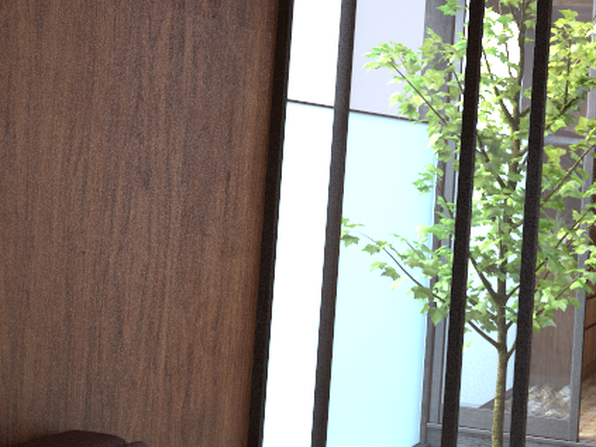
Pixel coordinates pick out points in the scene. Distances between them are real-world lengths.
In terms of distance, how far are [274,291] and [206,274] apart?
421 mm

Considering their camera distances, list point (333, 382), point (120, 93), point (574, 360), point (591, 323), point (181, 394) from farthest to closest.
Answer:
point (591, 323) → point (574, 360) → point (333, 382) → point (181, 394) → point (120, 93)

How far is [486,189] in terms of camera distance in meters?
4.27

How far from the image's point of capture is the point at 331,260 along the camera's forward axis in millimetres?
4465

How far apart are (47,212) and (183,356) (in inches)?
36.0

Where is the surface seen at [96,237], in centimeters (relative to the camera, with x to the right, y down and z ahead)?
(-56, 4, 361)

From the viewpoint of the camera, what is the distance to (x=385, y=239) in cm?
438

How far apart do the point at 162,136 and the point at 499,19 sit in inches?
48.8

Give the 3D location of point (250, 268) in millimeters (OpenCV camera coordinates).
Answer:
(-165, 156, 4498)

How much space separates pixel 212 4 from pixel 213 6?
10 millimetres

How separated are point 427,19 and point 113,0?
1.22 metres

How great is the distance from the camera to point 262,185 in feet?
14.9

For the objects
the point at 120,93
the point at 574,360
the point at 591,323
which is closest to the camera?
the point at 120,93

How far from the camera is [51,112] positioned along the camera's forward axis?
336 centimetres

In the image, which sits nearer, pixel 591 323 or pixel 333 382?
pixel 333 382

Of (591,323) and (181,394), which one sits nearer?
(181,394)

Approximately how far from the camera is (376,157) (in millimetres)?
4387

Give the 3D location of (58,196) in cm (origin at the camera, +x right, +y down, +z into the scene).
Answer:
(-63, -8, 343)

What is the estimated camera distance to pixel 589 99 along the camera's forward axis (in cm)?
610

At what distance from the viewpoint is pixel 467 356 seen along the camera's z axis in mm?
4320

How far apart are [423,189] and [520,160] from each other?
35 cm

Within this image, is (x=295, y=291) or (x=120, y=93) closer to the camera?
(x=120, y=93)

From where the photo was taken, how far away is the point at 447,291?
4.29 m
